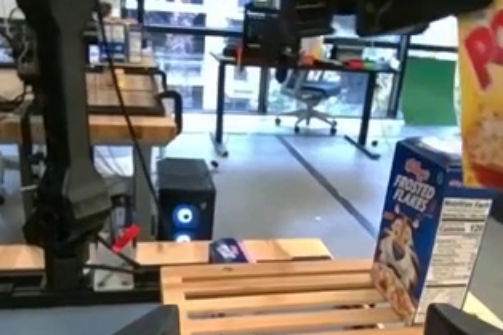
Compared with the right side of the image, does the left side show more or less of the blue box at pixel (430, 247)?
less
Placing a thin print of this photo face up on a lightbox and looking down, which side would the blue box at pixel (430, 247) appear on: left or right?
right
